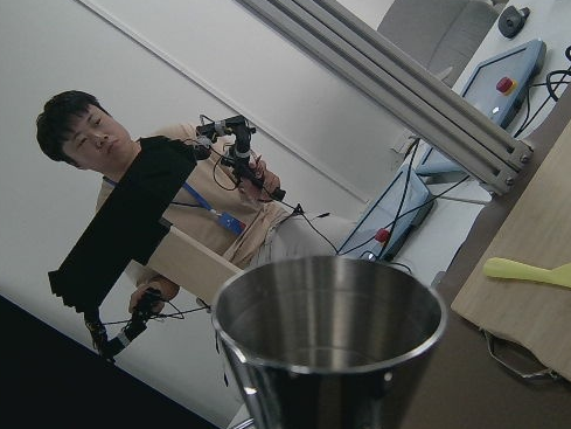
How much further from the lens than the spot at pixel (137, 172) is the spot at pixel (18, 299)?
1.2 m.
How much further from the lens than the spot at pixel (237, 1) is the spot at pixel (313, 173)?
2.0 m.
How much further from the lens than the spot at pixel (534, 30) is the spot at pixel (406, 4)?
1.1 m.
Give me the depth of the spot at pixel (62, 70).
2.4 m.
